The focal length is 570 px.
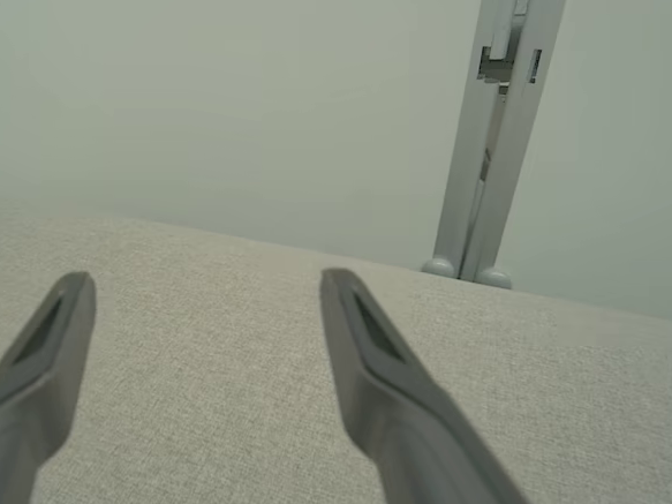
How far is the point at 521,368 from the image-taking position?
14.92 inches

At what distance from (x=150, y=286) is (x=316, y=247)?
42.9cm

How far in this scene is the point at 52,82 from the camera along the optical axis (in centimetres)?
79.0

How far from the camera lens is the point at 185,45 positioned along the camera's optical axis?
2.386 ft

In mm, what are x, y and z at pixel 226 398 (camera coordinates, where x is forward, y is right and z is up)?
(314, -60, -82)

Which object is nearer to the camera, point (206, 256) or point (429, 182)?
point (206, 256)

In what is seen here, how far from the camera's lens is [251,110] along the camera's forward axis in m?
0.750

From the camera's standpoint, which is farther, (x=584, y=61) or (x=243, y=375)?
(x=584, y=61)

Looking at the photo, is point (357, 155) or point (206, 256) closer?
point (206, 256)

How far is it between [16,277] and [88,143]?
1.593 feet

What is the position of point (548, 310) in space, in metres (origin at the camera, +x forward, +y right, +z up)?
(0.466, 0.150, -0.043)

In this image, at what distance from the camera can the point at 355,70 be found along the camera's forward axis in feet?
2.311

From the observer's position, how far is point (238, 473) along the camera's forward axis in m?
0.273

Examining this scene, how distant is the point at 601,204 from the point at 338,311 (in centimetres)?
68.0

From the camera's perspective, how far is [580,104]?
0.674 meters

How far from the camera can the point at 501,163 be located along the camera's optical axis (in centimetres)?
72.1

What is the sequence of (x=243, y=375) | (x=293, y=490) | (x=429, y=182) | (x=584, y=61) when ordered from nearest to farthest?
(x=293, y=490) < (x=243, y=375) < (x=584, y=61) < (x=429, y=182)

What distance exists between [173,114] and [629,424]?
0.638m

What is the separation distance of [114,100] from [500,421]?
0.682m

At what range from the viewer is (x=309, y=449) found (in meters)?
0.292

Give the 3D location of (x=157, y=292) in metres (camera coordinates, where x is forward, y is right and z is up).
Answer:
(0.402, -0.129, -0.030)

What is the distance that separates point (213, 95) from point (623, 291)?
54.7 centimetres

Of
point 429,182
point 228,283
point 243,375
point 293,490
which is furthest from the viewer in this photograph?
point 429,182
